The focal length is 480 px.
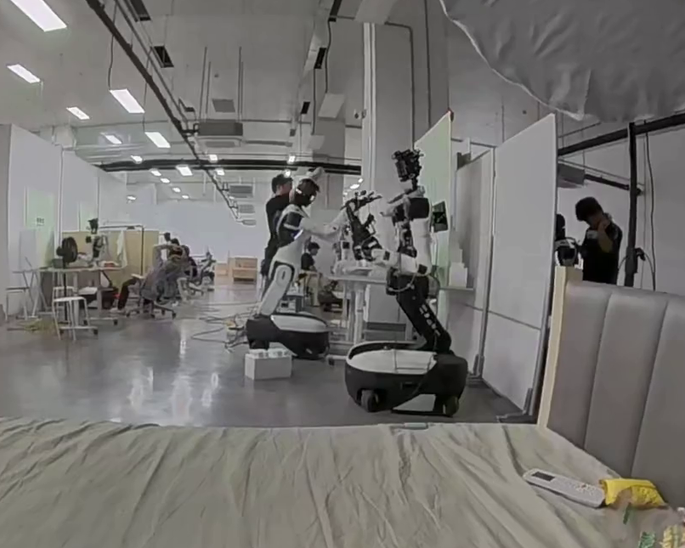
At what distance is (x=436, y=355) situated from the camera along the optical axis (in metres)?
2.759

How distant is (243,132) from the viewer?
25.445 feet

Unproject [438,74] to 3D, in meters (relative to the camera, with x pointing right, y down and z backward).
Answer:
(1.355, -2.723, -6.277)

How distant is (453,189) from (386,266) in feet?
5.111

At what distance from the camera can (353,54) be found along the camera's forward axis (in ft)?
22.651

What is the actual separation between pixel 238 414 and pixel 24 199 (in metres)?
5.804

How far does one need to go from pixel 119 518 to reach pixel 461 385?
7.924 feet

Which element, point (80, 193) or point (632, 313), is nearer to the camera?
point (632, 313)

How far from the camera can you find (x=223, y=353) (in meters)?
4.220

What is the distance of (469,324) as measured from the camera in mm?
3805

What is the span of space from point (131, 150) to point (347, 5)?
403.0 centimetres

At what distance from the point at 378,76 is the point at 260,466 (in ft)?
20.067

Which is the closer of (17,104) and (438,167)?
(438,167)

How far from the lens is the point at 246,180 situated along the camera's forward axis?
24.212ft

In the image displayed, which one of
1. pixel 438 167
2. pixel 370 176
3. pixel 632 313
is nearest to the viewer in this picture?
pixel 632 313

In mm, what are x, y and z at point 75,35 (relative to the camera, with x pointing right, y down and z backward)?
(-3544, -3692, -5833)

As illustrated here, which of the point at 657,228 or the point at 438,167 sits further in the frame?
the point at 657,228

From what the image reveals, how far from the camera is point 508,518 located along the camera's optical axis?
626 millimetres

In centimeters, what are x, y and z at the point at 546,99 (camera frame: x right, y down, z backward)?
(53.3, -46.9, -117.3)

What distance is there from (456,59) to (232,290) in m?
4.823

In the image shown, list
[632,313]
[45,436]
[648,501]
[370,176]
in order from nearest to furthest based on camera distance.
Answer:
[648,501], [45,436], [632,313], [370,176]

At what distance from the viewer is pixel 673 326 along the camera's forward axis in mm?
732

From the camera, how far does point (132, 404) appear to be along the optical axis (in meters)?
2.663
